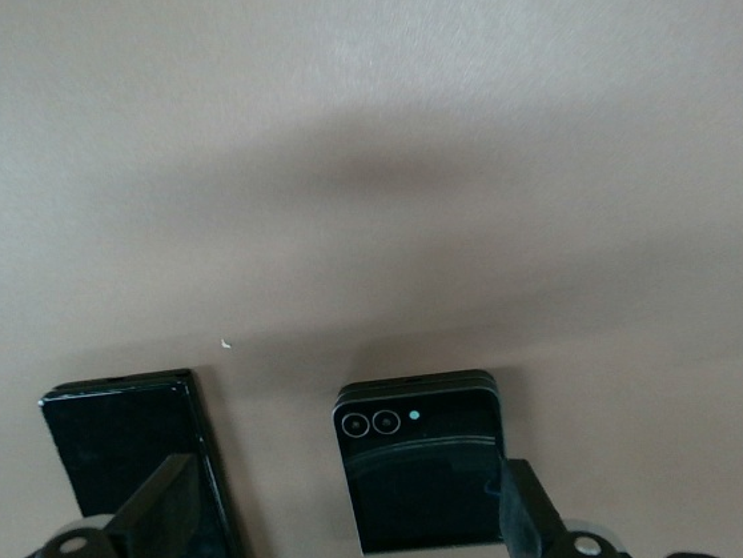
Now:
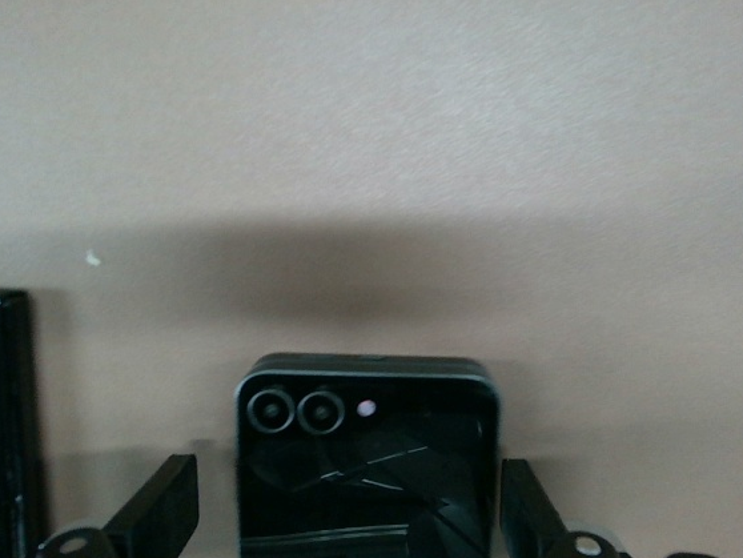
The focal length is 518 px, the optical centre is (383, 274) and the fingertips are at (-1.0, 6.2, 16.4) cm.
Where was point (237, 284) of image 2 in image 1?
[318, 347]
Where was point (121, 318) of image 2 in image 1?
[251, 378]
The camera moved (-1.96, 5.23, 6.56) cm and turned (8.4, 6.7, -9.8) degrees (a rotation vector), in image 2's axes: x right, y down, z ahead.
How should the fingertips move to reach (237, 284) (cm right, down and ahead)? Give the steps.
Match in image 1: (318, 347)
Lens distortion: small
With the camera's turn undone = (318, 347) rotated by (-8.4, -6.7, 9.8) degrees = (233, 411)
Parallax in y = 411 − 284 = 127 px
Pixels from centre = 411 − 274 = 137 px
Depth = (focal length × move down − pixels from centre × move ahead) / parallax = (518 × 5.23 − 137 × 6.56) / 127 = (2709.14 − 898.72) / 127 = 1810.42 / 127 = 14.3 cm
Right of the camera = (x − centre x) × depth / focal length = (237 − 383) × 14.3 / 518 = -4.0 cm
Down from the camera = (y − centre y) × depth / focal length = (284 − 274) × 14.3 / 518 = 0.3 cm
From the fingertips = (right, down, depth) − fingertips = (-4.0, 0.3, 14.3) − (-1.0, 6.2, 16.4) = (-3.0, -5.9, -2.1) cm
Between the fingers? no
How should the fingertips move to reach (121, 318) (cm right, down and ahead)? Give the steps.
Match in image 1: (251, 378)
Lens distortion: small
With the camera's turn undone = (251, 378) rotated by (-8.4, -6.7, 9.8) degrees = (154, 434)
Parallax in y = 434 − 318 = 116 px
Pixels from centre = 434 − 274 = 160 px
Depth = (focal length × move down − pixels from centre × move ahead) / parallax = (518 × 5.23 − 160 × 6.56) / 116 = (2709.14 − 1049.6) / 116 = 1659.54 / 116 = 14.3 cm
Right of the camera = (x − centre x) × depth / focal length = (121 − 383) × 14.3 / 518 = -7.2 cm
Down from the camera = (y − centre y) × depth / focal length = (318 − 274) × 14.3 / 518 = 1.2 cm
From the fingertips = (right, down, depth) − fingertips = (-7.2, 1.2, 14.3) − (-1.0, 6.2, 16.4) = (-6.2, -5.0, -2.1) cm
Between the fingers? no
